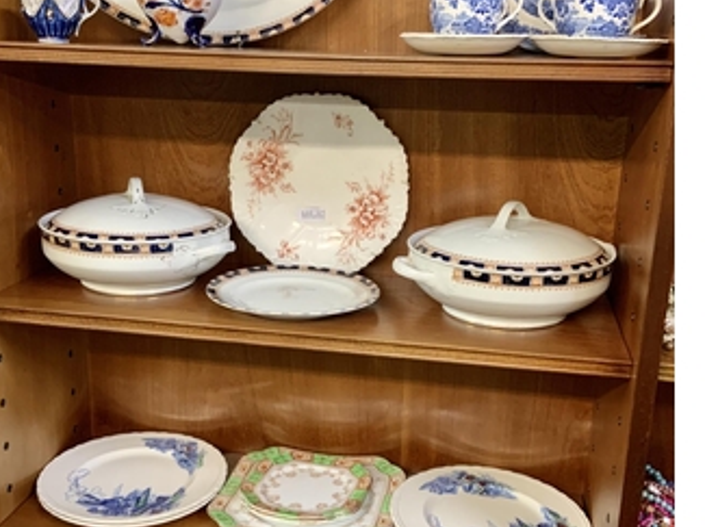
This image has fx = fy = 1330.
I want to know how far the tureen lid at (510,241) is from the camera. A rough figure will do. That's 1.5 m.
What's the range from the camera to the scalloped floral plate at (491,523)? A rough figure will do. Roughly 1.6 m.
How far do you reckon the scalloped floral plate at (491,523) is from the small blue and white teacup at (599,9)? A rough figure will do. approx 0.6 m
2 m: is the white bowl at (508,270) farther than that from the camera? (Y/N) N
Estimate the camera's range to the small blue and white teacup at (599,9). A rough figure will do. 1.4 m from the camera.
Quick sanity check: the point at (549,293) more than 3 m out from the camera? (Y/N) N
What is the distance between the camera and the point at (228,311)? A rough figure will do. Maybe 1.6 m.
